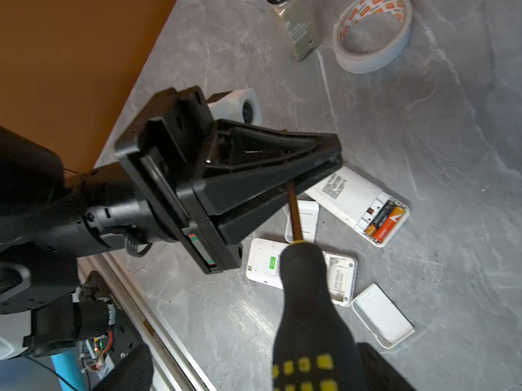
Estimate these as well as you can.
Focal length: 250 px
(1) If a loop walks image rows from top to bottom, which of the screwdriver located at (320, 387) or the bottle located at (307, 42) does it hit last?
Solution: The screwdriver.
(2) Seen from the wrist camera, if the bottle located at (307, 42) were carried over to a box held by the gripper, which way would the bottle located at (307, 42) move, left or right?
Solution: Left.
